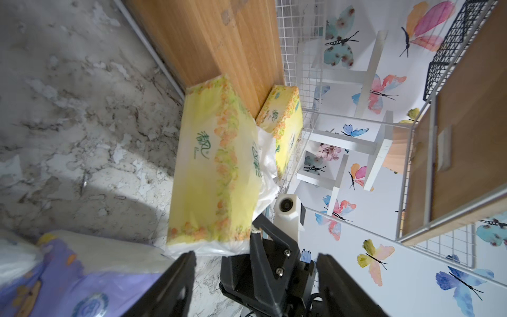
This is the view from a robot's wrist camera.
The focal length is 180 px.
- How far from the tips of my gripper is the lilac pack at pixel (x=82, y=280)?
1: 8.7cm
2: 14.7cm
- 1
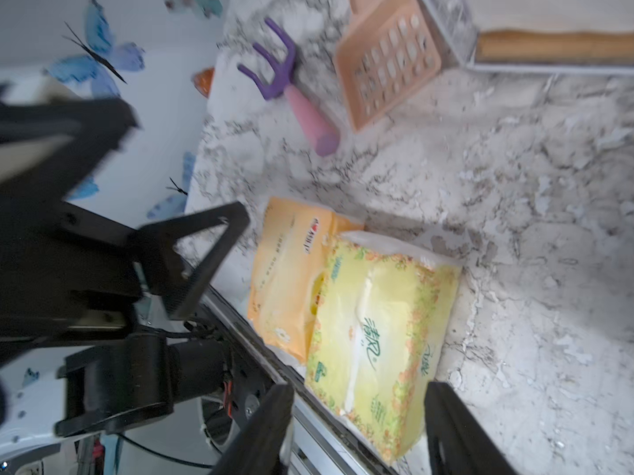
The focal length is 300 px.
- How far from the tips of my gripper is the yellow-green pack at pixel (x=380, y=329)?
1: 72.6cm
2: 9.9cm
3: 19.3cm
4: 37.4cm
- 2
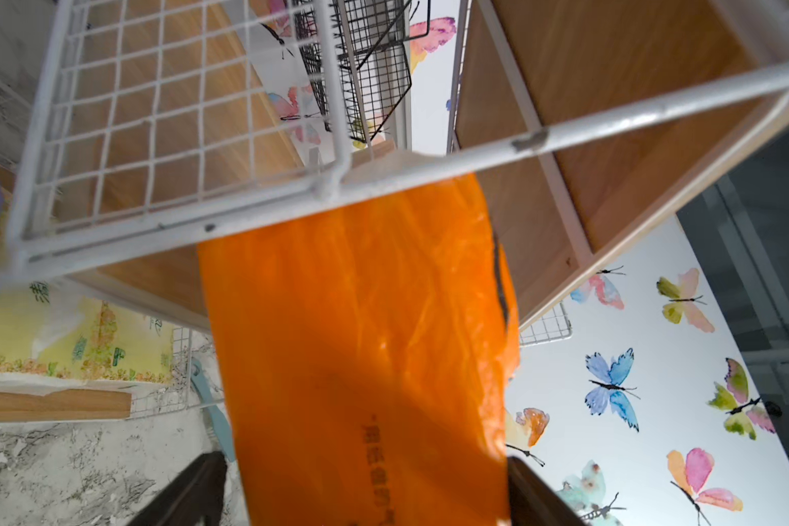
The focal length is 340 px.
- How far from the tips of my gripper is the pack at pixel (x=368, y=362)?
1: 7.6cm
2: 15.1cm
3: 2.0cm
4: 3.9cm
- 4
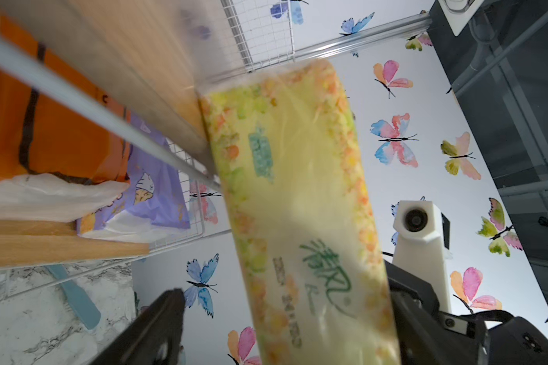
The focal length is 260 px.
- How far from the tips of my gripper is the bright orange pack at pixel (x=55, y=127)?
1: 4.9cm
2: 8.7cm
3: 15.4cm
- 3
